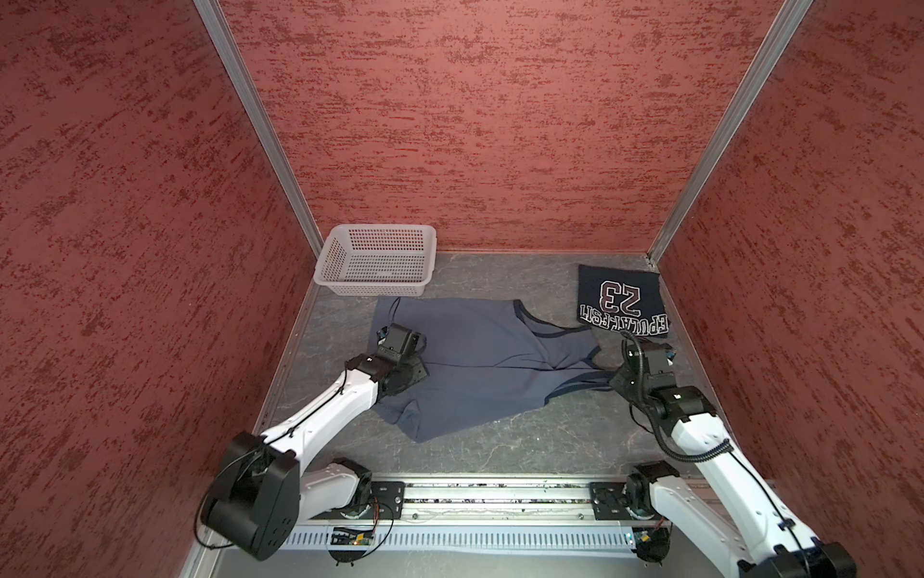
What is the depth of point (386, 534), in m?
0.705
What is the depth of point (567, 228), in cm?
118.8
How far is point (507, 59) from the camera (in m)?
0.795
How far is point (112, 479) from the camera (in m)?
0.544
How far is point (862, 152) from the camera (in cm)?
61.2
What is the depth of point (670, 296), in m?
1.194
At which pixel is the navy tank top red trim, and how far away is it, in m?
(631, 302), 1.083 m
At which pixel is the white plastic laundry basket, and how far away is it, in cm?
(387, 261), 120.5 cm
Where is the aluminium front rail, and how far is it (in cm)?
(428, 500), 76.5 cm
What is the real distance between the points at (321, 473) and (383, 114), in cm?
81.1
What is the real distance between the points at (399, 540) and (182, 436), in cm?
47.3
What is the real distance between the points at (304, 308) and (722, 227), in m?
1.270
